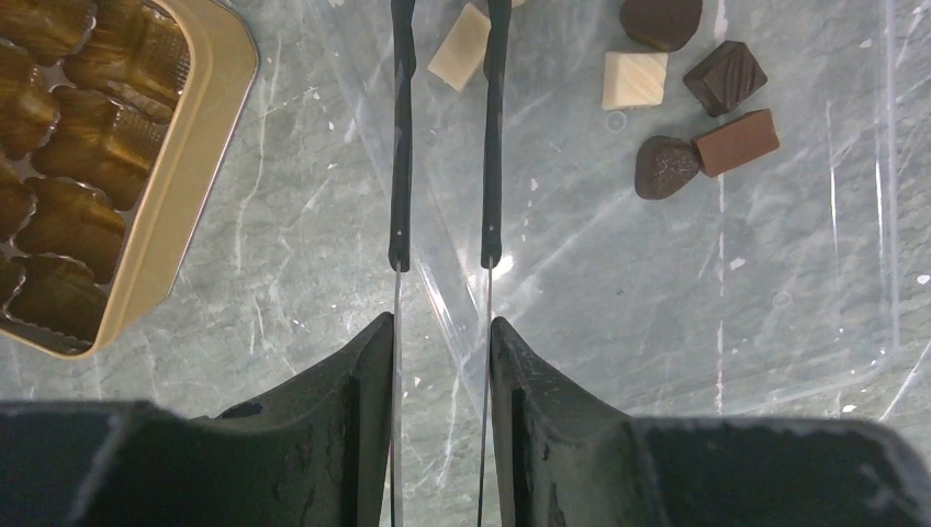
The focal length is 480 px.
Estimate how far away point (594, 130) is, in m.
0.245
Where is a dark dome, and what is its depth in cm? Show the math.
Position in the image: (665, 167)
Edges: (636, 167), (700, 167)
Size in the image = 700 - 636 = 64 px
True size ~ 3.1 cm
Depth = focal length * true size / size in the image = 480 * 3.1 / 64 = 23.2 cm
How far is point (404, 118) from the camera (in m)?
0.149
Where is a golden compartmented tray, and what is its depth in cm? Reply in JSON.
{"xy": [209, 143], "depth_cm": 22.9}
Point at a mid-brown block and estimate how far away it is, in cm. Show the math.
Position in the image: (737, 142)
Edges: (700, 159), (773, 126)
Size in the image = sqrt((773 - 700)**2 + (159 - 126)**2) = 80 px
True size ~ 3.7 cm
Depth = focal length * true size / size in the image = 480 * 3.7 / 80 = 22.2 cm
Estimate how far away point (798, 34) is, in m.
0.227
